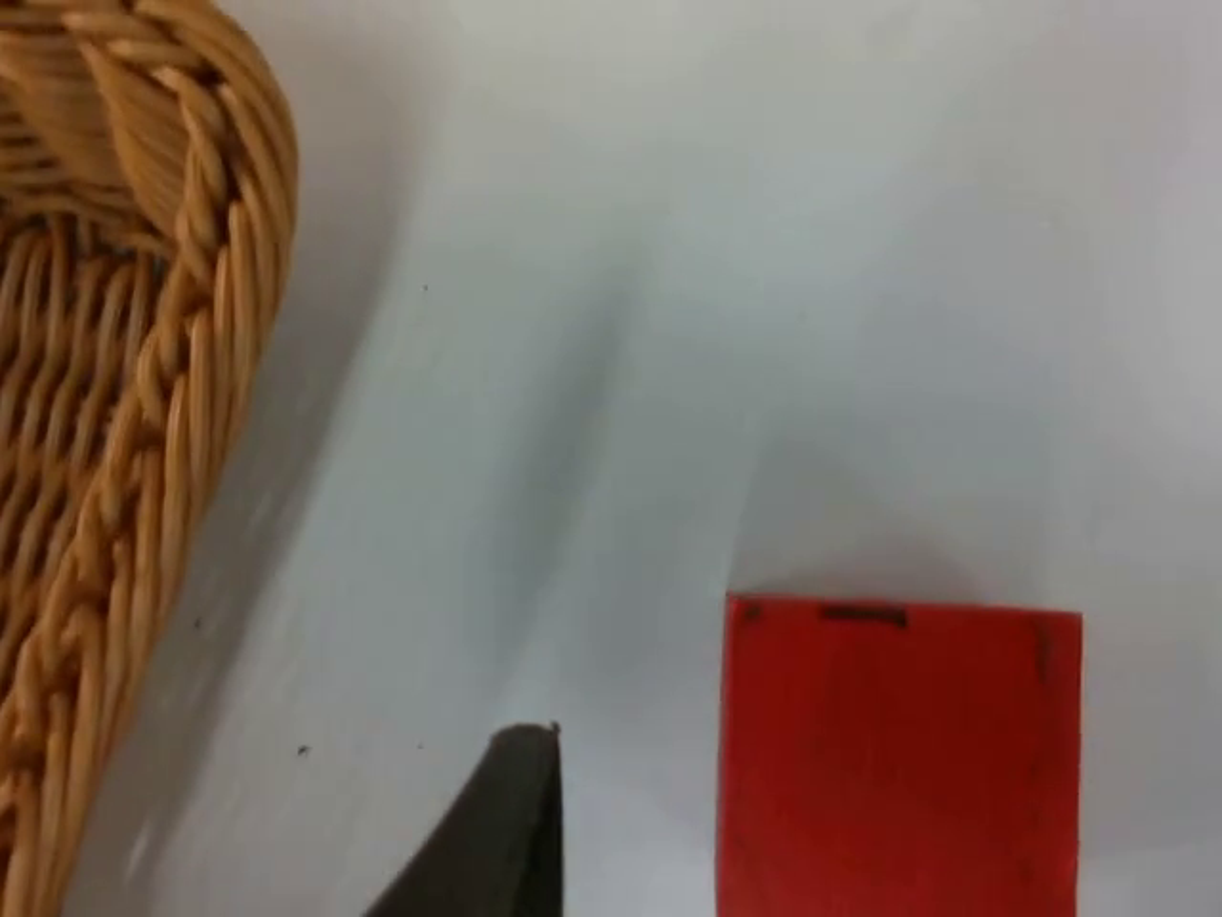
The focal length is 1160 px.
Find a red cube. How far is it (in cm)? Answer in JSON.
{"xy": [898, 755], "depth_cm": 16.5}
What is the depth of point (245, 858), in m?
0.222
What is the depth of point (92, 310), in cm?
22.3
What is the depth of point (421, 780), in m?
0.220
